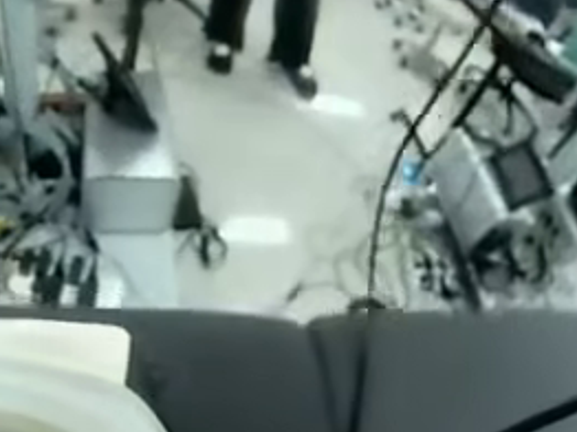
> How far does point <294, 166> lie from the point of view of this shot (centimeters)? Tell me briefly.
Measured from the camera, point <294, 166> is 171.8 centimeters away.
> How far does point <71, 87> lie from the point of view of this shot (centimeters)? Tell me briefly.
Measured from the camera, point <71, 87> is 110.8 centimeters away.
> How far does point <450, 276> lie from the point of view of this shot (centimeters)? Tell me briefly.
Measured from the camera, point <450, 276> is 159.7 centimeters away.
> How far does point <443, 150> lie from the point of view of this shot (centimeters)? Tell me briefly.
Measured from the camera, point <443, 150> is 179.6 centimeters away.
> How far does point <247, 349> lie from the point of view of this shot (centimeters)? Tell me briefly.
Measured from the camera, point <247, 349> is 39.6 centimeters away.
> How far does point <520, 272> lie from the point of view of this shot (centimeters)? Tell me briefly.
Measured from the camera, point <520, 272> is 168.7 centimeters away.
